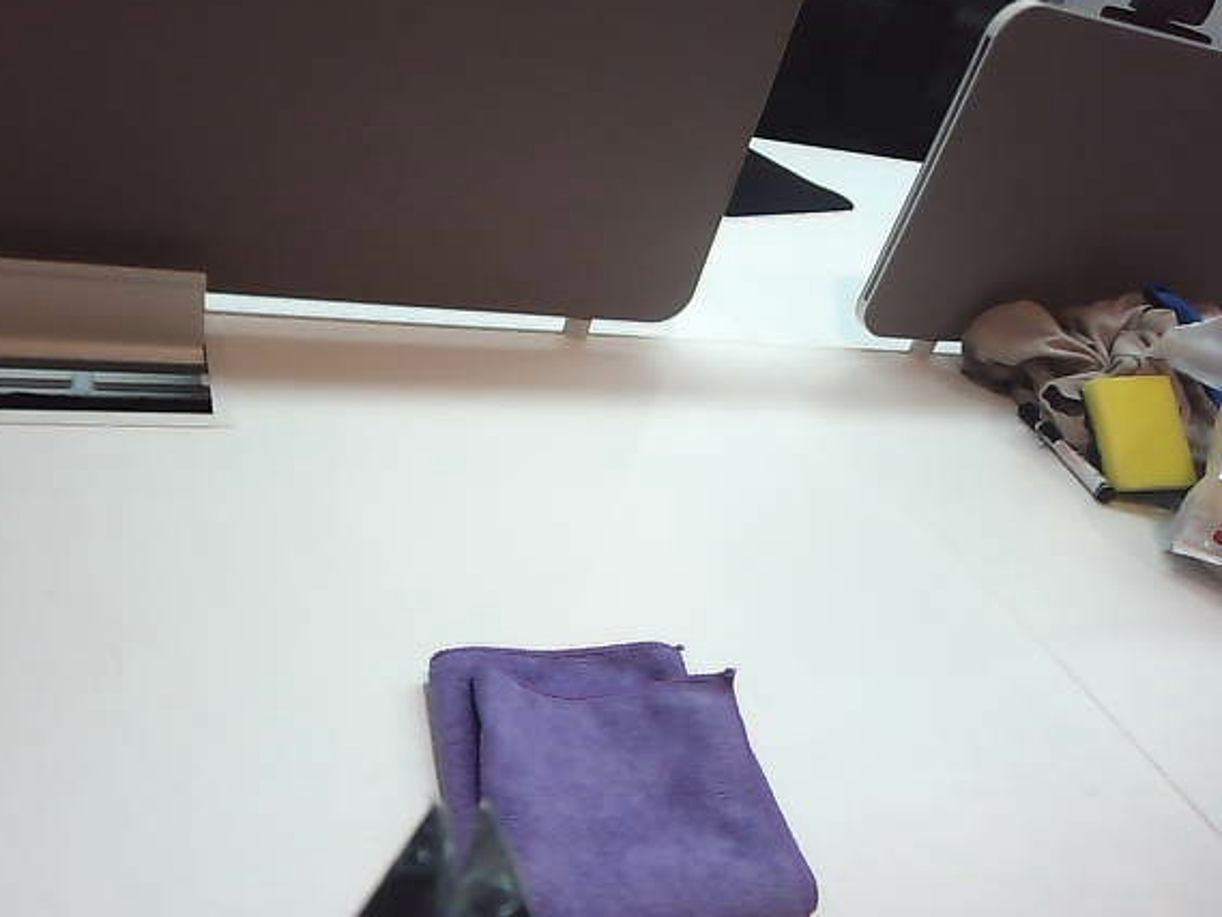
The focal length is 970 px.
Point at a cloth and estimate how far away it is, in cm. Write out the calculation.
Location: (626, 795)
Endpoints: (450, 820), (765, 777)
Size in pixels = √((765 − 450)² + (820 − 777)²) = 318 px
Actual size ≈ 15.5 cm
Distance from the camera = focal length × actual size ÷ size in pixels = 970 × 15.5 ÷ 318 = 47.3 cm
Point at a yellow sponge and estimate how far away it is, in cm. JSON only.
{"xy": [1141, 428], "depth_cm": 86.2}
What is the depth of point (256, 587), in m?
0.528
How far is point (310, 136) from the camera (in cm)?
67.4
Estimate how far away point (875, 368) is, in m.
0.974
